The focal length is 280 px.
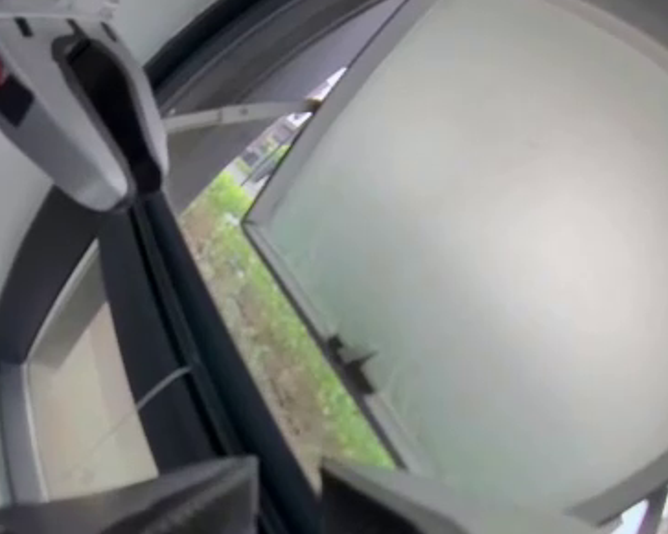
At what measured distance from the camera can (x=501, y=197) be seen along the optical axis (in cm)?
38.6

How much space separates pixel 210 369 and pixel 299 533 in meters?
0.121

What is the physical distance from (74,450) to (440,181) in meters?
1.031

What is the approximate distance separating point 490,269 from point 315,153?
1.321 ft

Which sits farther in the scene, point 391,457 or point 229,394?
point 391,457

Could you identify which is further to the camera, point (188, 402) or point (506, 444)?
point (506, 444)

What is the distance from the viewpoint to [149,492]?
49mm

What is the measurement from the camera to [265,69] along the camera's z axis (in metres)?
0.446

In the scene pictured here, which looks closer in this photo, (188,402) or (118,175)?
(118,175)

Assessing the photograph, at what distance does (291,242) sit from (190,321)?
0.410 meters

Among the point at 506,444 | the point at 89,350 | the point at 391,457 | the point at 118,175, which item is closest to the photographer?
the point at 118,175

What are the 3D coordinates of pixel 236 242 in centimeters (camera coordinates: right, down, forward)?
(-73.4, -20.7, 204.6)

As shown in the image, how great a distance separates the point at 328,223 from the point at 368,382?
0.300 metres

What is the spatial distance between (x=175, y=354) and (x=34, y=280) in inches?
21.43

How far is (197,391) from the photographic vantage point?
160 mm

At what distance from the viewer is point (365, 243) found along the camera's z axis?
49.5 centimetres

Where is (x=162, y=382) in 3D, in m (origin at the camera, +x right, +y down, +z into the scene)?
(-0.124, 0.081, 0.164)

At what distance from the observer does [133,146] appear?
0.132 m

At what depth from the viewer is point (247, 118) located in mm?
468

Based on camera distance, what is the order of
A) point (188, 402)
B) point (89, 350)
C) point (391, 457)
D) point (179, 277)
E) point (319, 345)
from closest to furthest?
point (188, 402), point (179, 277), point (391, 457), point (319, 345), point (89, 350)

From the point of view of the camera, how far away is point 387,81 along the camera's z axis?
511 millimetres

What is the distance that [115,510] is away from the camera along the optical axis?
0.118ft

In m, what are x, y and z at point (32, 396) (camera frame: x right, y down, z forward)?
(-0.768, 0.297, 0.402)
